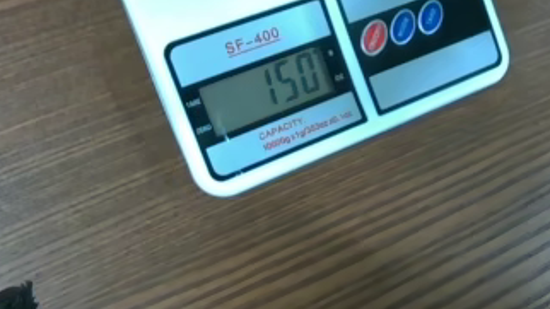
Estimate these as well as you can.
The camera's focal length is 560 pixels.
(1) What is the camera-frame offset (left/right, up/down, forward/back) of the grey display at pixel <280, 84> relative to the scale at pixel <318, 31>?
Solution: left: 0.015 meters, then down: 0.022 meters, then back: 0.005 meters
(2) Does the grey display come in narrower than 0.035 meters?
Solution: yes
